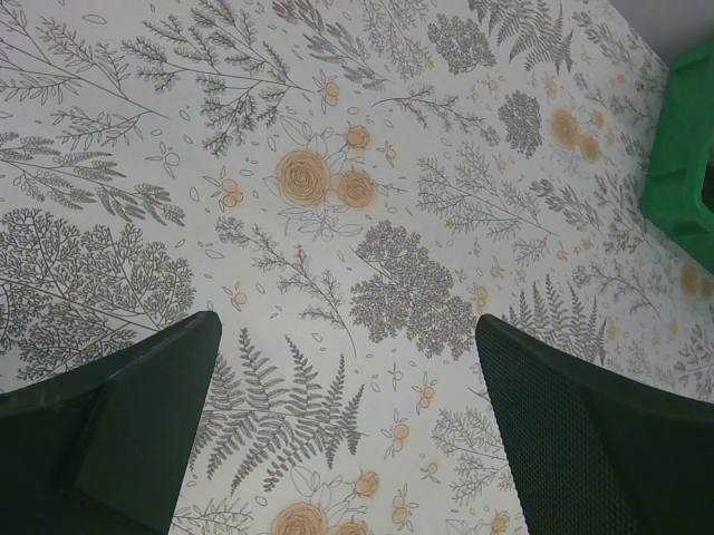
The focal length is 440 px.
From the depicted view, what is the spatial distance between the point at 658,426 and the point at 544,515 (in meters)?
0.049

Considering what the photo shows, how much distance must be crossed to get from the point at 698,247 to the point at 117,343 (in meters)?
0.592

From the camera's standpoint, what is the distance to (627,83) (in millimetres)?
486

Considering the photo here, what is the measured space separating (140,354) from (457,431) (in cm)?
30.3

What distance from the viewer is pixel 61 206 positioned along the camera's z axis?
0.236 metres

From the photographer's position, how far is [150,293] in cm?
25.4

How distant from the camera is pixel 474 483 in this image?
354 millimetres

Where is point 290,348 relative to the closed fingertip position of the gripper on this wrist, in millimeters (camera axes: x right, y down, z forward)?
(-37, 33, 141)

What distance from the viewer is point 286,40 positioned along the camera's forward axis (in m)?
0.302

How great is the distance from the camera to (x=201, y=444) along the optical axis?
261 millimetres

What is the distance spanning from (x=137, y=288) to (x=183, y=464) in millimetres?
156

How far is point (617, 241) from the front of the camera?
459 mm

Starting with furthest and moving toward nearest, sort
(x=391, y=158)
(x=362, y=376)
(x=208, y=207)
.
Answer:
(x=391, y=158)
(x=362, y=376)
(x=208, y=207)

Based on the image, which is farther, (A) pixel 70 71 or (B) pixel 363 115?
(B) pixel 363 115

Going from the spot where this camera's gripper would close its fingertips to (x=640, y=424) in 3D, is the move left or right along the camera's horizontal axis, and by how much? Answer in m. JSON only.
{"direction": "right", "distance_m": 0.046}

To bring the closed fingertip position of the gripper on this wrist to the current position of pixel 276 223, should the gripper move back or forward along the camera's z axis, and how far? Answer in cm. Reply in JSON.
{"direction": "forward", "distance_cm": 14.2}

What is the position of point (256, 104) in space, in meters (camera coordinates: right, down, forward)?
(-0.061, -0.111, 0.289)

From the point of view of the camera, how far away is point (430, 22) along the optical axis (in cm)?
36.1

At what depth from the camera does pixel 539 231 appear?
40.5cm

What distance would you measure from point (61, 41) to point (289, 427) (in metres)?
0.264

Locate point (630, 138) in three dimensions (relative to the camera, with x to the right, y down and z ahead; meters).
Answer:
(0.315, -0.148, 0.481)

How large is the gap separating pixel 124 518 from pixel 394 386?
0.250 meters

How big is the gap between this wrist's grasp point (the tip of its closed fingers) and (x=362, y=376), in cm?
17.3

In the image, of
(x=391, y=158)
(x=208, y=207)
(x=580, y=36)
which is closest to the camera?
(x=208, y=207)

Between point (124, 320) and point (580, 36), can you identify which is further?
point (580, 36)

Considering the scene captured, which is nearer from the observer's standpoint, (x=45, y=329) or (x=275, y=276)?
(x=45, y=329)

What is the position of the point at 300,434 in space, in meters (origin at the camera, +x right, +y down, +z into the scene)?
(-0.032, 0.108, 0.290)
